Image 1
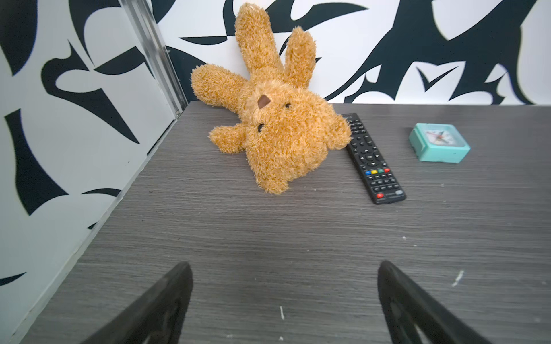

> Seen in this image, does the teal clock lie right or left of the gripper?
Right.
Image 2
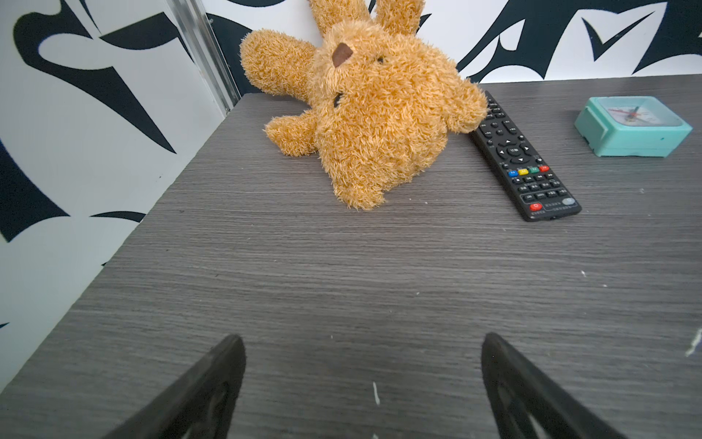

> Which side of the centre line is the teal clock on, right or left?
Right.
